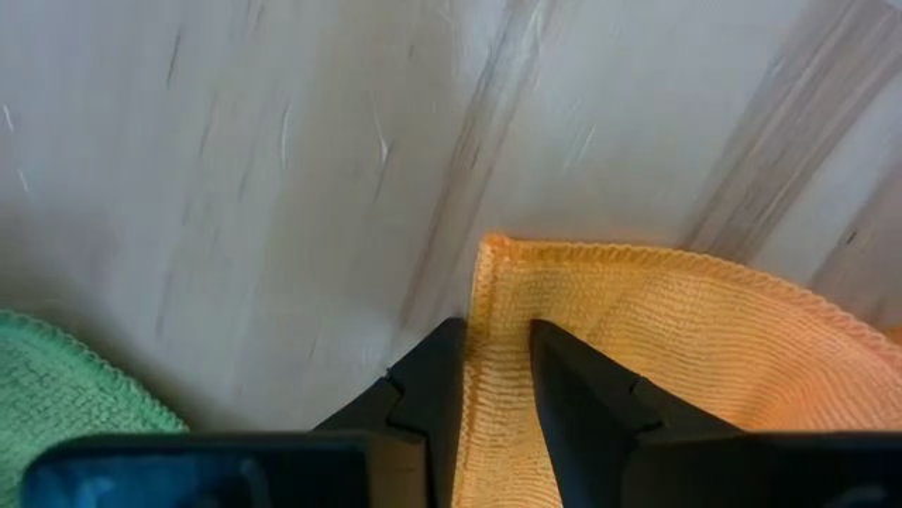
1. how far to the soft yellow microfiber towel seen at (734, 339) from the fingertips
The gap is 2.2in.
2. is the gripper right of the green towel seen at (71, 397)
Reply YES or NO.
YES
